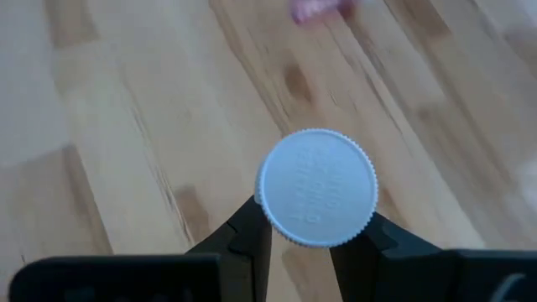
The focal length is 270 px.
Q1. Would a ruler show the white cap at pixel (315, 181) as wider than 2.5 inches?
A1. No

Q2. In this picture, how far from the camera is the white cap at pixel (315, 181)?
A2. It's 0.060 metres away.

